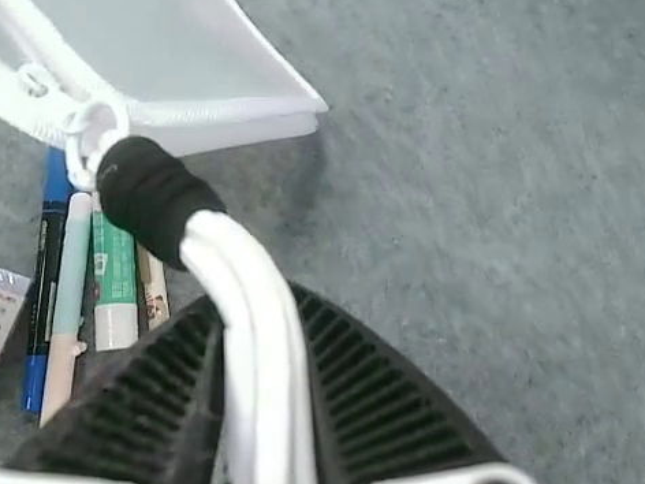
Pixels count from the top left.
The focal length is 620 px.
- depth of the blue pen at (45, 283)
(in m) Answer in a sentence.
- The range from the camera to the blue pen at (45, 283) is 0.290 m.
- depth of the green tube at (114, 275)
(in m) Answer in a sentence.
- The range from the camera to the green tube at (114, 275) is 0.292 m.
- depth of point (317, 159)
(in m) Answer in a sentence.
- The range from the camera to point (317, 159) is 0.350 m.
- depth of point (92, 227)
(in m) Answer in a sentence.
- The range from the camera to point (92, 227) is 0.302 m.
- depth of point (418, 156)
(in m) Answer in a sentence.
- The range from the camera to point (418, 156) is 0.368 m.
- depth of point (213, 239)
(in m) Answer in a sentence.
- The range from the camera to point (213, 239) is 0.126 m.
